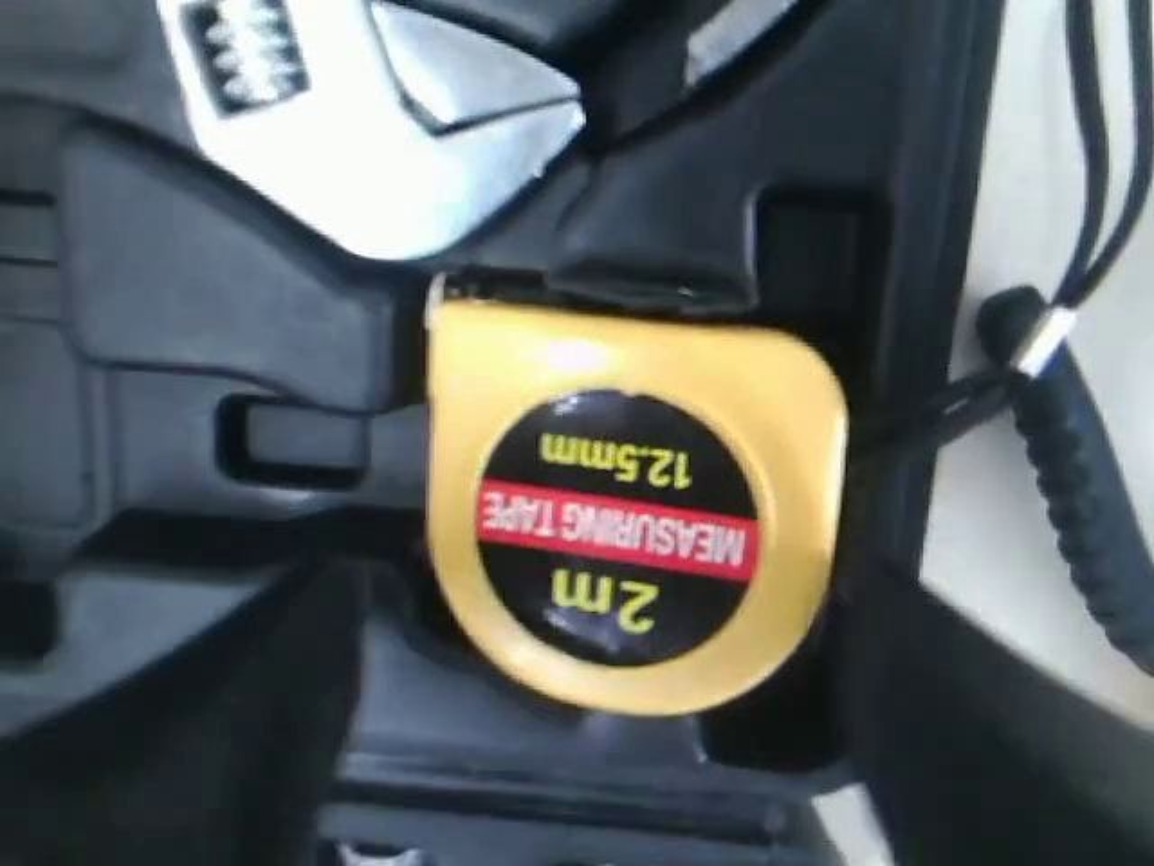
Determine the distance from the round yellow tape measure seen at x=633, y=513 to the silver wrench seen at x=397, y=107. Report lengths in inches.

~2.6in

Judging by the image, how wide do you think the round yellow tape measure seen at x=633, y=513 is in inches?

~2.3in

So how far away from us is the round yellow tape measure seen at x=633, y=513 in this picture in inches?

~5.0in

